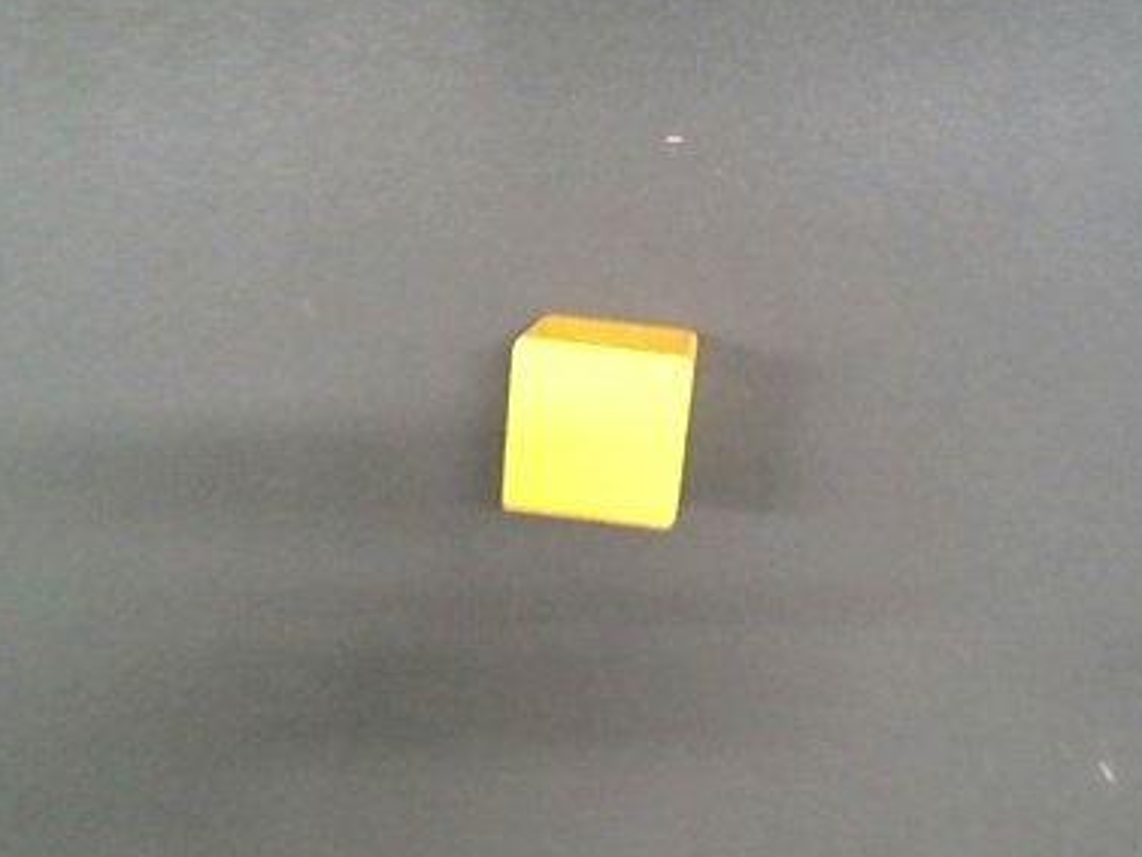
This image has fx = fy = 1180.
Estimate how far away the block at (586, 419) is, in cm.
33.1
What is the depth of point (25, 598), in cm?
40.9
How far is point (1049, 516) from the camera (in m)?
0.383
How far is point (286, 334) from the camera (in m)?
0.378
